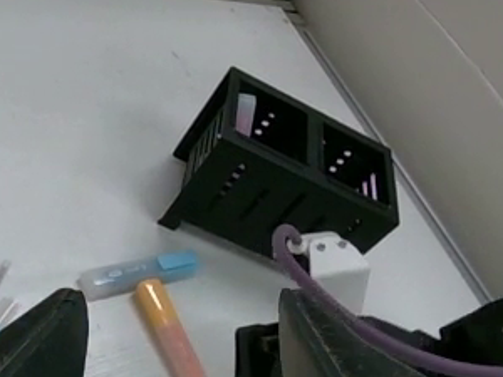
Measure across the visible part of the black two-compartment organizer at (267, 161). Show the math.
Physical size ≈ 22.3 cm
Opposite edges: (184, 139), (382, 238)
Size in pixels = √((382 - 184)² + (238 - 139)²) = 221 px
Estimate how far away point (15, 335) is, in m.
0.11
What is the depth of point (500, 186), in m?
0.86
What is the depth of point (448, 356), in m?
0.36
